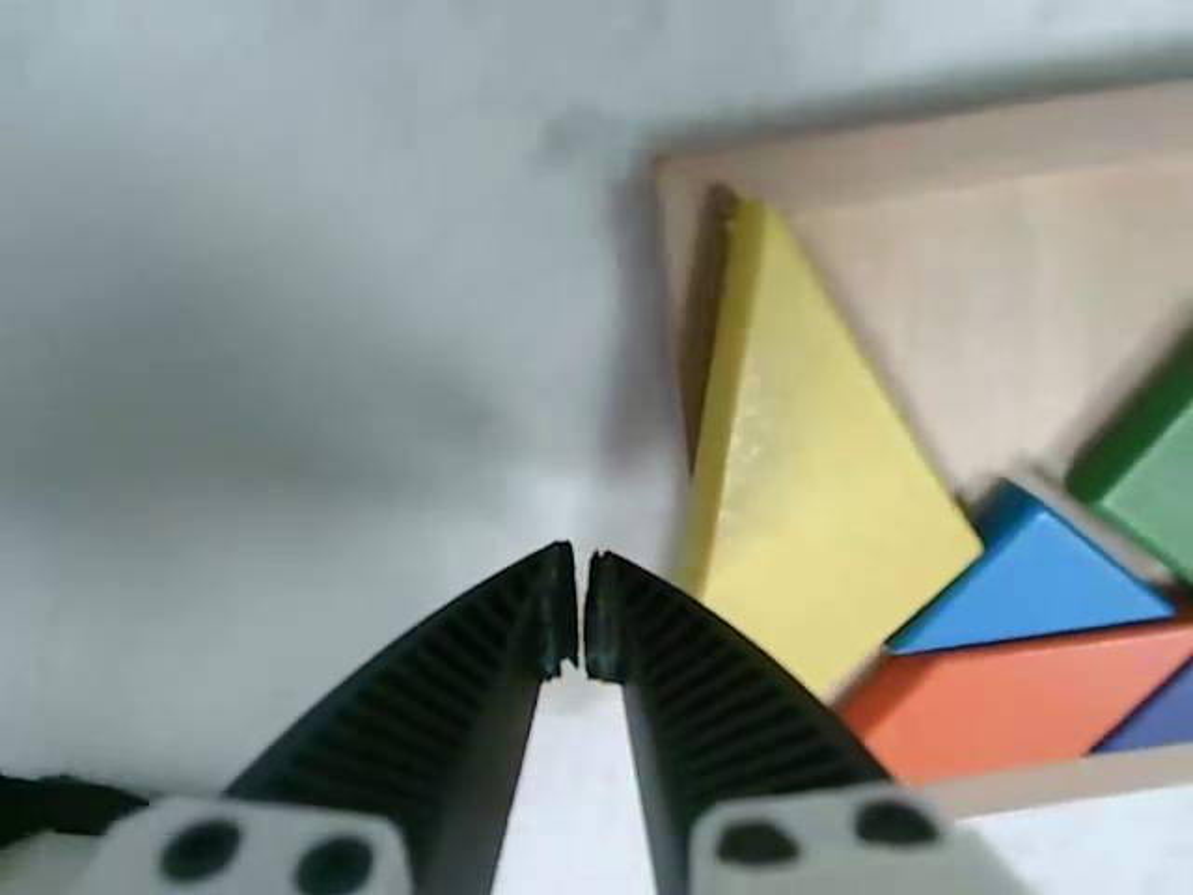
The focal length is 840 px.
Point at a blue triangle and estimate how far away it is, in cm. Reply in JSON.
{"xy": [1031, 578], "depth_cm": 13.4}
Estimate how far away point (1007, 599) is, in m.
0.136
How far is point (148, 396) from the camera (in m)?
0.125
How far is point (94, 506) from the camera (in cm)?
13.1
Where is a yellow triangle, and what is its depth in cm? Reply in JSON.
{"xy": [806, 489], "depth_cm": 12.9}
